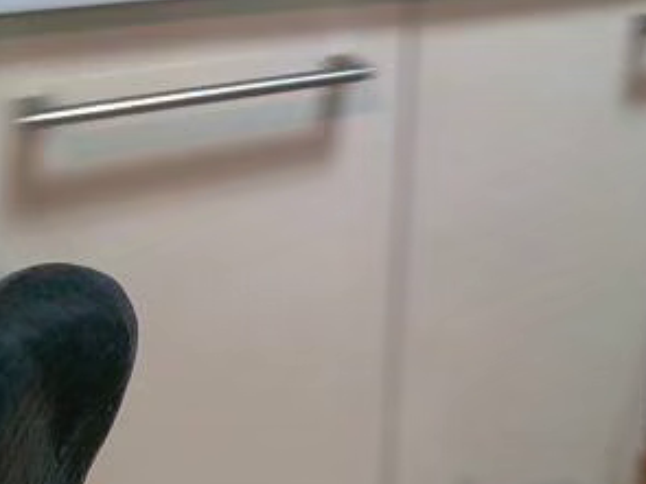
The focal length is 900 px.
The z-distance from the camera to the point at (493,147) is 64.8 centimetres.
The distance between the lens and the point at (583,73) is 65.3 centimetres.
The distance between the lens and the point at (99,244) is 54.9 centimetres.
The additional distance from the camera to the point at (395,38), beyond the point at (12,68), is 9.3 centimetres.
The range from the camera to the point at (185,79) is 52.3 centimetres.
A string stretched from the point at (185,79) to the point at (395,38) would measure 14.1 centimetres.
